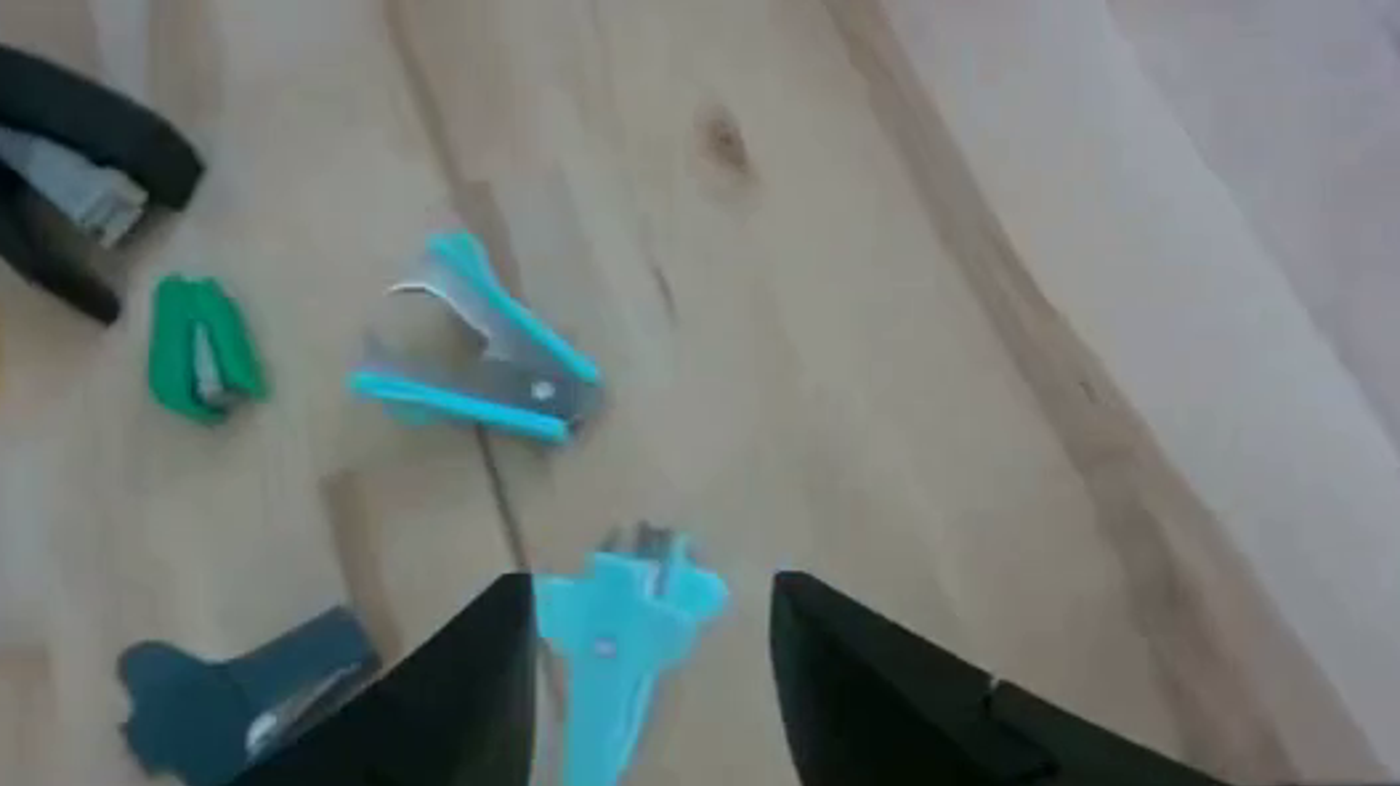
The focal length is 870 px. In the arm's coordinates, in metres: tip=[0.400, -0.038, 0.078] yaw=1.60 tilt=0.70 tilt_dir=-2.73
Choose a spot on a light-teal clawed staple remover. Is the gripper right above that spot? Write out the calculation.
Light-teal clawed staple remover: at (625, 638)
Spot straight below the gripper: (755, 669)
Error right in the image ≈ -0.019 m
Error up in the image ≈ 0.004 m
Image right, in the arm's axes = (cos(yaw), sin(yaw)) = (cos(1.60), sin(1.60)) = (-0.029, 1.000)
Image up, in the arm's axes = (-sin(yaw), cos(yaw)) = (-1.000, -0.029)
Move = error right × image right + error up × image up = -0.019 × (-0.029, 1.000) + 0.004 × (-1.000, -0.029) = (-0.003, -0.019) m
Target = tip + move = (0.400, -0.038) + (-0.003, -0.019) = (0.397, -0.057) m
Distance to move = √((-0.003)² + (-0.019)²) = 0.019 m
Lined up (within 0.02 m)? 0.019 < 0.02, so yes
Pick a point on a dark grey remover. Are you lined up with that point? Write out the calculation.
Dark grey remover: at (237, 699)
Spot straight below the gripper: (755, 669)
Error right in the image ≈ -0.099 m
Error up in the image ≈ -0.007 m
Image right, in the arm's axes = (cos(yaw), sin(yaw)) = (cos(1.60), sin(1.60)) = (-0.029, 1.000)
Image up, in the arm's axes = (-sin(yaw), cos(yaw)) = (-1.000, -0.029)
Move = error right × image right + error up × image up = -0.099 × (-0.029, 1.000) + (-0.007) × (-1.000, -0.029) = (0.010, -0.099) m
Target = tip + move = (0.400, -0.038) + (0.010, -0.099) = (0.410, -0.137) m
Distance to move = √(0.010² + (-0.099)²) = 0.100 m
Lined up (within 0.02 m)? 0.100 ≥ 0.02, so no
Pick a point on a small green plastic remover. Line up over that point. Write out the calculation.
Small green plastic remover: at (197, 349)
Spot straight below the gripper: (755, 669)
Error right in the image ≈ -0.138 m
Error up in the image ≈ 0.083 m
Image right, in the arm's axes = (cos(yaw), sin(yaw)) = (cos(1.60), sin(1.60)) = (-0.029, 1.000)
Image up, in the arm's axes = (-sin(yaw), cos(yaw)) = (-1.000, -0.029)
Move = error right × image right + error up × image up = -0.138 × (-0.029, 1.000) + 0.083 × (-1.000, -0.029) = (-0.079, -0.140) m
Target = tip + move = (0.400, -0.038) + (-0.079, -0.140) = (0.321, -0.178) m
Distance to move = √((-0.079)² + (-0.140)²) = 0.161 m
Lined up already (within 0.02 m)? 0.161 ≥ 0.02, so no
